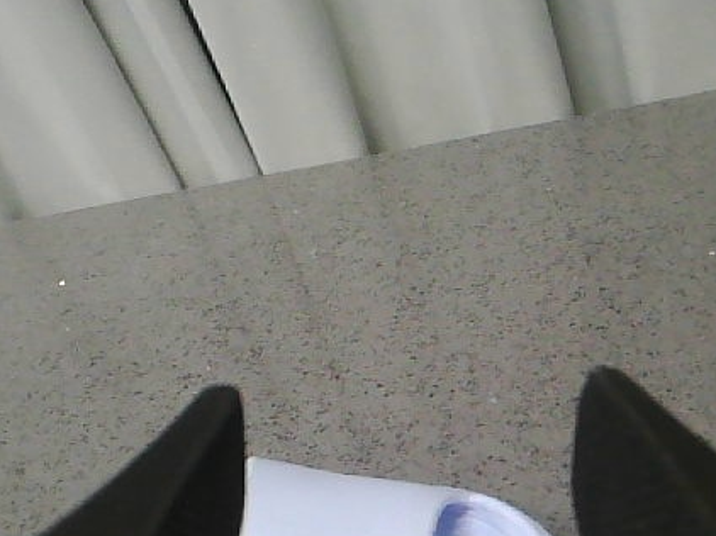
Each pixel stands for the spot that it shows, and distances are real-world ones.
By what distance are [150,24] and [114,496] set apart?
611mm

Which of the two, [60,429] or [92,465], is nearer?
[92,465]

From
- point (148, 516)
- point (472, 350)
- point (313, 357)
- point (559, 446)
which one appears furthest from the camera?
point (313, 357)

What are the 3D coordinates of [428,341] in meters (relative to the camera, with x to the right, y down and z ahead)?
(0.039, 0.040, 0.455)

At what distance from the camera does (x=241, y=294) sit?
0.556m

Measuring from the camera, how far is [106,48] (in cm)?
68.0

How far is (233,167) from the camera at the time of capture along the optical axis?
70.8 centimetres

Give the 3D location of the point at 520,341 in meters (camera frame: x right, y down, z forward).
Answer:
(0.084, 0.038, 0.432)

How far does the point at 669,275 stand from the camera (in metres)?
0.438

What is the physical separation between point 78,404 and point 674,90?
0.463 m

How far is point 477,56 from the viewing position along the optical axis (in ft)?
2.012

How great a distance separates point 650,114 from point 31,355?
0.460 metres

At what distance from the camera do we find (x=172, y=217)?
68.6 centimetres

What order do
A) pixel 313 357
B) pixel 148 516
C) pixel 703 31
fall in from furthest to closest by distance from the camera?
pixel 703 31, pixel 313 357, pixel 148 516

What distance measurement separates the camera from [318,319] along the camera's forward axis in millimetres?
506

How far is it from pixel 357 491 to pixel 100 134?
1.595 ft

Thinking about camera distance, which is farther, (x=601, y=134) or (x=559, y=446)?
(x=601, y=134)

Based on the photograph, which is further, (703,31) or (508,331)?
(703,31)

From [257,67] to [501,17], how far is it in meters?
0.194

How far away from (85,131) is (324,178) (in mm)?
214

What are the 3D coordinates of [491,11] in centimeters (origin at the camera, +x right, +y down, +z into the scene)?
(9.7, -18.7, 58.9)

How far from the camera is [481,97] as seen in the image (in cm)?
63.4

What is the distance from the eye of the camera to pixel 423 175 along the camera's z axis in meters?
0.618
